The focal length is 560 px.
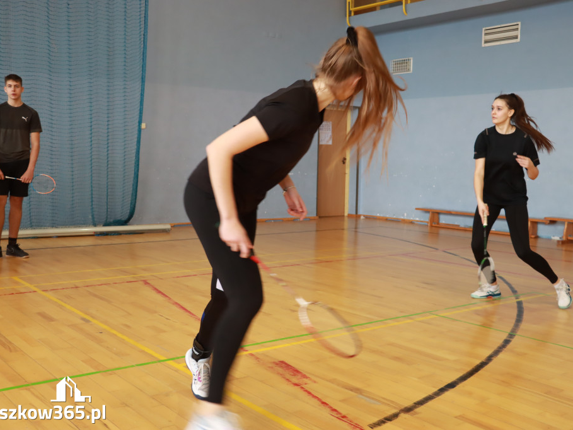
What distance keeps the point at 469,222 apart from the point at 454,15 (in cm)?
393

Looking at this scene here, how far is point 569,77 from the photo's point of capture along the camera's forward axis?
30.4ft

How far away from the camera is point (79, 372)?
2.90 meters

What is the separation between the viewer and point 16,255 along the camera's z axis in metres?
6.34

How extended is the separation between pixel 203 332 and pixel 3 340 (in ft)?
5.26

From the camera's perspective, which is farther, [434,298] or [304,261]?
[304,261]

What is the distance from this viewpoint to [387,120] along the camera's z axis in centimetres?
202

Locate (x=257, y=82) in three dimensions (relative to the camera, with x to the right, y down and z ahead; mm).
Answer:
(-569, -2607, 10926)

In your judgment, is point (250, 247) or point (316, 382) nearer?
point (250, 247)

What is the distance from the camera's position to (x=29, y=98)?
8235 mm

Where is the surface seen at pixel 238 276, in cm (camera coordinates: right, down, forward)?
(-17, 21, 192)

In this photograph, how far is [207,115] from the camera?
10.3 meters

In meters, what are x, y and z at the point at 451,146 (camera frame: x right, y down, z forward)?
(3.27, -1.36, 11.00)

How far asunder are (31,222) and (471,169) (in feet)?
25.6

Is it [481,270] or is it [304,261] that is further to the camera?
[304,261]

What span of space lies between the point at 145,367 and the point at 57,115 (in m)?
6.52

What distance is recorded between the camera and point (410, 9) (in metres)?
10.8

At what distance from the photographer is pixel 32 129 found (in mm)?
6252

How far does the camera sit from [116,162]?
29.8 ft

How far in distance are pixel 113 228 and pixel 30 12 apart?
11.1 ft

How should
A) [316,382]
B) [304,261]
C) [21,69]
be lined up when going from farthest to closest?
[21,69]
[304,261]
[316,382]

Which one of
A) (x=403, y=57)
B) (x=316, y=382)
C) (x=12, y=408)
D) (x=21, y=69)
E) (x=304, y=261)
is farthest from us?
(x=403, y=57)

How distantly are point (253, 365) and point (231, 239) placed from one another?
1513 millimetres
